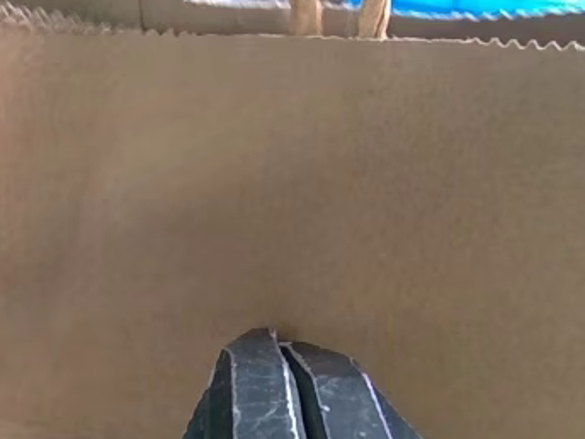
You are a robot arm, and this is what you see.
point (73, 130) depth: 9.8 cm
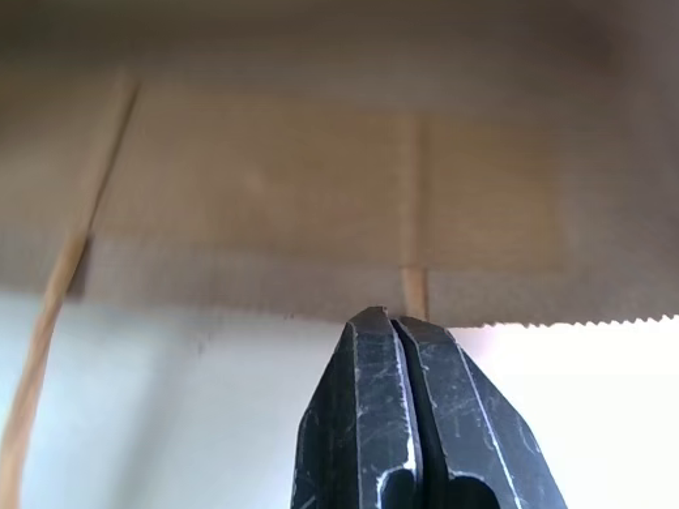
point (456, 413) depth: 6.4 cm
